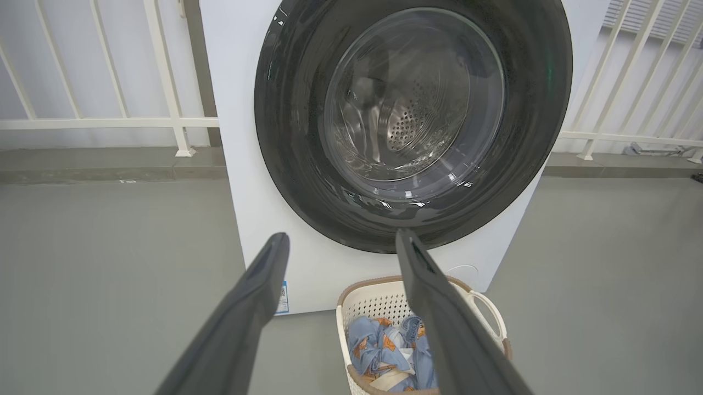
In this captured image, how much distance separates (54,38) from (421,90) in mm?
1293

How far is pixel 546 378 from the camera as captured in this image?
1.711ft

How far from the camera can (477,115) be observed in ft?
1.511

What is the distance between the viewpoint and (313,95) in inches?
14.62

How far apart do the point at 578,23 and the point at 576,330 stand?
65.7 centimetres

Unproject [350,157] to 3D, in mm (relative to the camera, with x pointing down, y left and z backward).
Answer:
(-59, -1, -466)

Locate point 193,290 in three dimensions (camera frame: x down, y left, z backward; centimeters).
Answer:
(23.7, 37.9, -64.8)

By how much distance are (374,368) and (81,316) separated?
64.0cm

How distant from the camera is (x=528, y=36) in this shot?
0.355 meters

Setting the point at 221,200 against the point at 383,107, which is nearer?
the point at 383,107

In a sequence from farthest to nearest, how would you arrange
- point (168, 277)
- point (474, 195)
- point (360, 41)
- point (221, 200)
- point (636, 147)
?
point (636, 147) → point (221, 200) → point (168, 277) → point (474, 195) → point (360, 41)

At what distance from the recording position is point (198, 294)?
0.641 m

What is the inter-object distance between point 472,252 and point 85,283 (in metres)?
0.929

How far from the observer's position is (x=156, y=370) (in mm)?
487

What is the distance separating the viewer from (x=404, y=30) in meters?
0.372

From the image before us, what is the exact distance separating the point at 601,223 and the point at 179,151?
177.2 centimetres

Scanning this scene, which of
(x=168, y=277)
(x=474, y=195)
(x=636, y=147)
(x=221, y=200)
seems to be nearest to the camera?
(x=474, y=195)

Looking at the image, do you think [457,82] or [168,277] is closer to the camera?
[457,82]

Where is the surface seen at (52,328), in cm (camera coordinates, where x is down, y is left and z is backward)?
(28.8, 62.8, -53.3)

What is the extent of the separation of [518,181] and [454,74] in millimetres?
215

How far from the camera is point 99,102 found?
3.348 ft

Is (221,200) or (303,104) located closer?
(303,104)

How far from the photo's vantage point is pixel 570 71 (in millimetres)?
376
